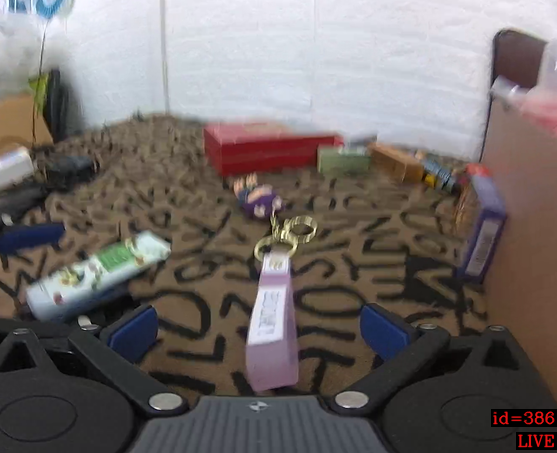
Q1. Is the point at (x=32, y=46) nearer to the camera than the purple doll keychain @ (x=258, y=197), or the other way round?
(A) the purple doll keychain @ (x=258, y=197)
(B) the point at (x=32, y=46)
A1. A

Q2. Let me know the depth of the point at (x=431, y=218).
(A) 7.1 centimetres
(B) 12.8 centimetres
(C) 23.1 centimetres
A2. C

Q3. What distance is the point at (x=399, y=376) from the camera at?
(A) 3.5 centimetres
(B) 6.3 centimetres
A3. B

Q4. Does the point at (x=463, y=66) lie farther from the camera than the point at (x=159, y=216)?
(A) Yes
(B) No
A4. A

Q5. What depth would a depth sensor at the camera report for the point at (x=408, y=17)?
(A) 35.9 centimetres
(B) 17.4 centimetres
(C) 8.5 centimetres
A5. A

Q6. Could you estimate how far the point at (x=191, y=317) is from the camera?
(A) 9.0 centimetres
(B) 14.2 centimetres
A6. B

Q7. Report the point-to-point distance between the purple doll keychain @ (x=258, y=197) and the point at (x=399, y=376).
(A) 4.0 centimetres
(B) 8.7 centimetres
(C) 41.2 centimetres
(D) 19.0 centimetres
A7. D

